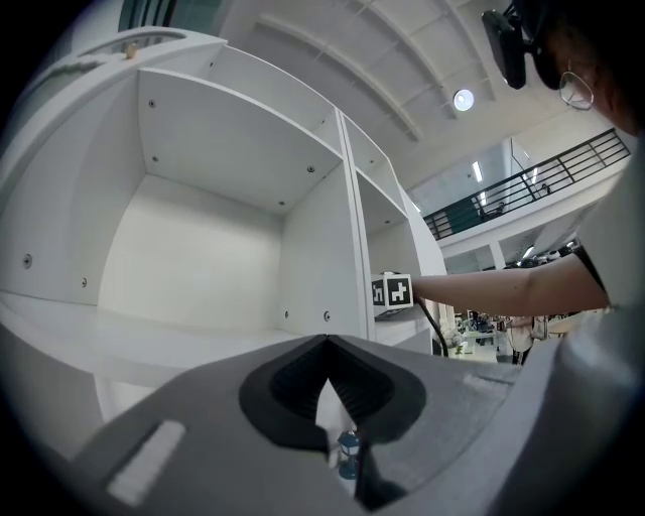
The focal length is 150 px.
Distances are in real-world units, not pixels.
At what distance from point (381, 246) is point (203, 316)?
1.692 ft

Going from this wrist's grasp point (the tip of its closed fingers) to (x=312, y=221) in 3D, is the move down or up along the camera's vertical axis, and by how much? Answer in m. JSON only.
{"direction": "up", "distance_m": 0.127}

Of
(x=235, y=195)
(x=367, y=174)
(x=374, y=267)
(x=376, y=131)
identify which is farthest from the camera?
(x=376, y=131)

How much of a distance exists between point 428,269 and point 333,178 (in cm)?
132.0

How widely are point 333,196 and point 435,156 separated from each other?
4.781 m

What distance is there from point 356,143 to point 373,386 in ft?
2.103

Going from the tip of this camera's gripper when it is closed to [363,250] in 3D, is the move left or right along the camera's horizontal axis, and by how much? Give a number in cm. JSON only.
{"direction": "right", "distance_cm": 4.7}

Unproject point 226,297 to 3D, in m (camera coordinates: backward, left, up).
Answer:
(-0.279, 0.202, -0.080)

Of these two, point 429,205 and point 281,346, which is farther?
point 429,205

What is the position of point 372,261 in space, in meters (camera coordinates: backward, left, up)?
(-0.500, -0.165, -0.007)

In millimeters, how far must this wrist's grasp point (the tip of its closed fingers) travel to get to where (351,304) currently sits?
73

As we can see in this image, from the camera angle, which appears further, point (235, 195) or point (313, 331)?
point (235, 195)

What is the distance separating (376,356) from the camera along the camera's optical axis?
71mm

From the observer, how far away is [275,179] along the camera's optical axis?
11.42 inches

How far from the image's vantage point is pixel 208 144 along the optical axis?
19.1 centimetres

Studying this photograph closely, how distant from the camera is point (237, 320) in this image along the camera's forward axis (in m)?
0.280

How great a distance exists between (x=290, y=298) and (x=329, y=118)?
512 millimetres

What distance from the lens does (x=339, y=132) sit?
0.292m

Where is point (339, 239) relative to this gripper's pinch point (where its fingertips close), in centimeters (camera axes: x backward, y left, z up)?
(-10.9, -1.5, 8.3)

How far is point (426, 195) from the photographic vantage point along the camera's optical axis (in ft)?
12.517

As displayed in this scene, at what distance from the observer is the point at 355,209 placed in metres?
0.224

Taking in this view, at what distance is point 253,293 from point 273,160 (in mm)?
278

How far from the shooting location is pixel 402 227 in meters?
0.436

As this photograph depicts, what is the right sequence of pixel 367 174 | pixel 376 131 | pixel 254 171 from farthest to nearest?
pixel 376 131 > pixel 367 174 > pixel 254 171

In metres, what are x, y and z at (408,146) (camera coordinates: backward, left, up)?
(-3.255, -2.309, 3.072)

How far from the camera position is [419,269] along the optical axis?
37.4cm

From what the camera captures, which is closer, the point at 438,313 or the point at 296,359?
the point at 296,359
